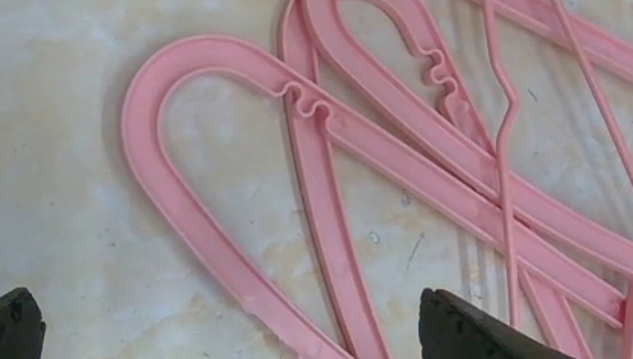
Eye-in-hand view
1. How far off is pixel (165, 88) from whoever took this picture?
Its depth is about 268 millimetres.
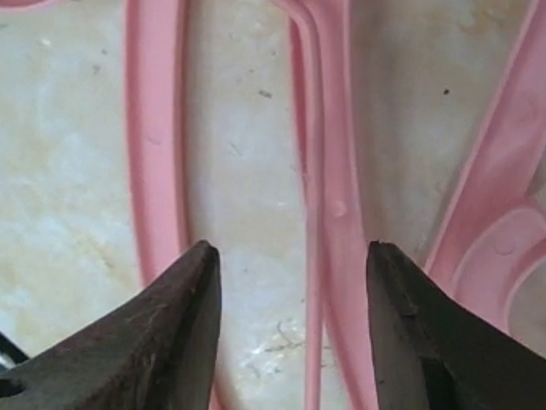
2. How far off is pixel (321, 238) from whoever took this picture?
Its depth is about 197 millimetres.
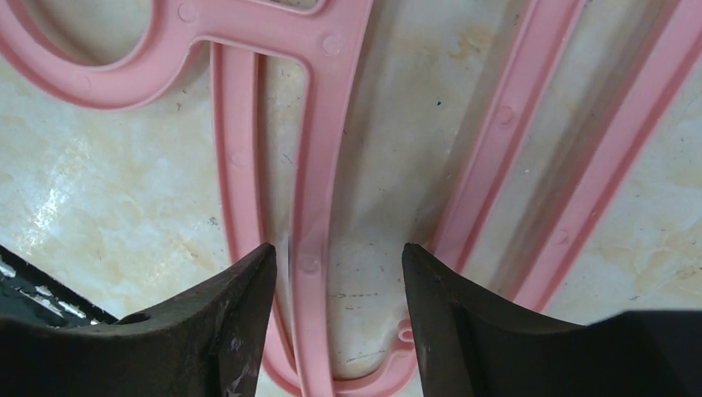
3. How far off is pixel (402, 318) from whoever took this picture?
Its depth is about 171 millimetres.
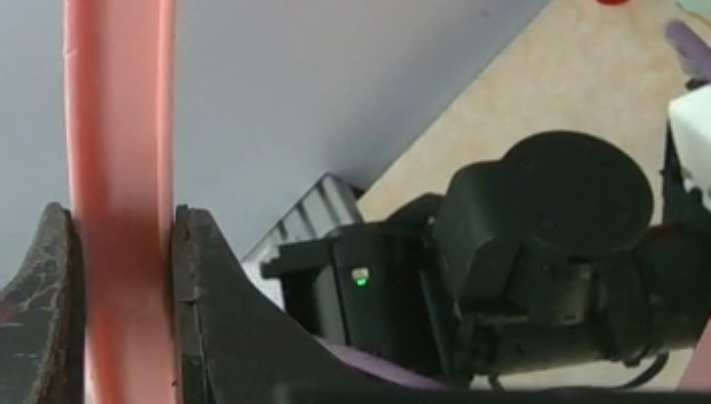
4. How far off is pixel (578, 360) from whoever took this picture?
Its depth is about 414 millimetres.
